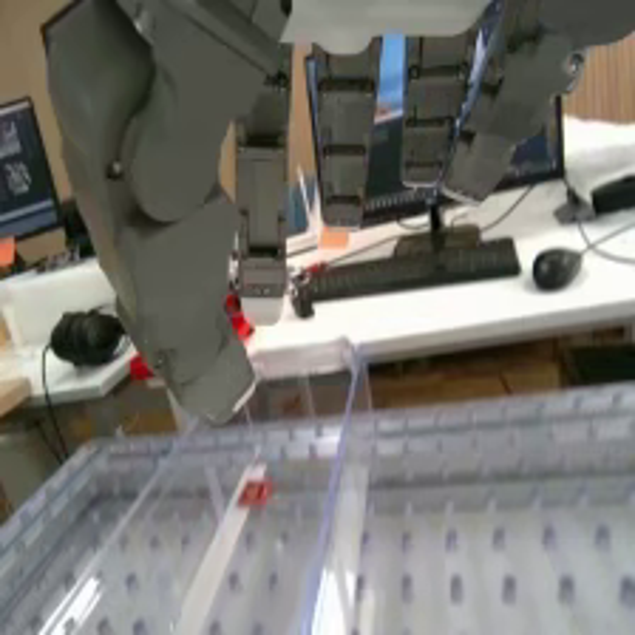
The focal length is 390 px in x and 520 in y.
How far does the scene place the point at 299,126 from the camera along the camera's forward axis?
91.09 inches

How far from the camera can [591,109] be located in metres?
1.953

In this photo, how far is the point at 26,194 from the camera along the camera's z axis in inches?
56.95

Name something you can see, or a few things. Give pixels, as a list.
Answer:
- clear container [335,531]

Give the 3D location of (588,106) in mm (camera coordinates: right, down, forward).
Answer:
(1351, -802, 1951)

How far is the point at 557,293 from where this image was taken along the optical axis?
0.610m

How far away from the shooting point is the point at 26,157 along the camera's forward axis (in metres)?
1.423

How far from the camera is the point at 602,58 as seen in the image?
1.900m

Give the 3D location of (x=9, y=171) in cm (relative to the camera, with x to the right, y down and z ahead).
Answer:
(-115.5, -40.4, 142.8)

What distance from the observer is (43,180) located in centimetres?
144.2

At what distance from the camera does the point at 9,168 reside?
1426 mm
